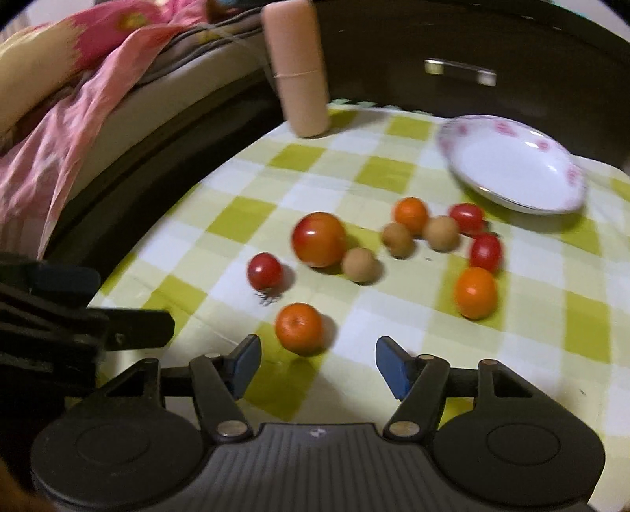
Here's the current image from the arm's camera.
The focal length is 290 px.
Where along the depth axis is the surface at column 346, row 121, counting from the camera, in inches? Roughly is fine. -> 15 in
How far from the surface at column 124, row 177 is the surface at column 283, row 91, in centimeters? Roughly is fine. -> 22 cm
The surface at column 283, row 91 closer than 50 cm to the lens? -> yep
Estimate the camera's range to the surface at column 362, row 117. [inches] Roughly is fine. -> 15 in
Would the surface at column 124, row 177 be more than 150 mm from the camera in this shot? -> yep
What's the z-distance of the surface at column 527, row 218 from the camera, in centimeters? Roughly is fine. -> 23 cm
